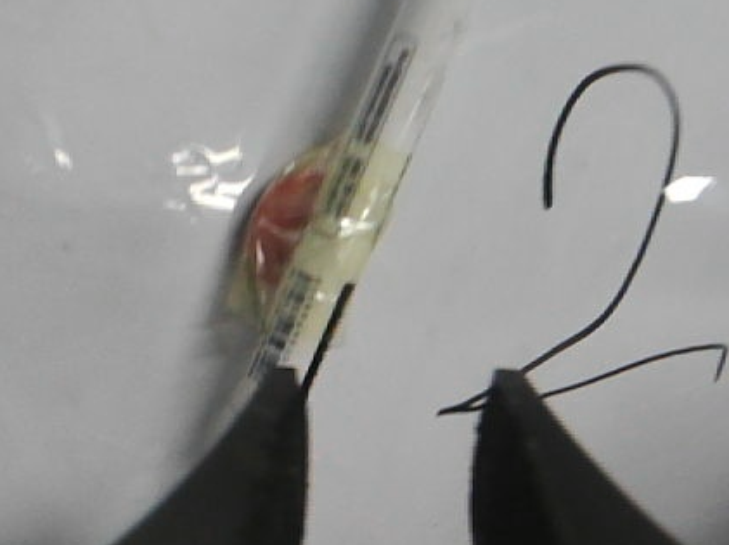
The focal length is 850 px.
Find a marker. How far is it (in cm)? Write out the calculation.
Location: (376, 144)
Edge pixels: (339, 141), (406, 169)
Size in pixels = √((406 − 339)² + (169 − 141)²) = 73 px
Physical size ≈ 1.6 cm
Depth = focal length × physical size ÷ size in pixels = 850 × 1.6 ÷ 73 = 18.6 cm
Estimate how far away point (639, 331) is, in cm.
24.9
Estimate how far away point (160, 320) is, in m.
0.182
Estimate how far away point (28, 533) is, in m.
0.176
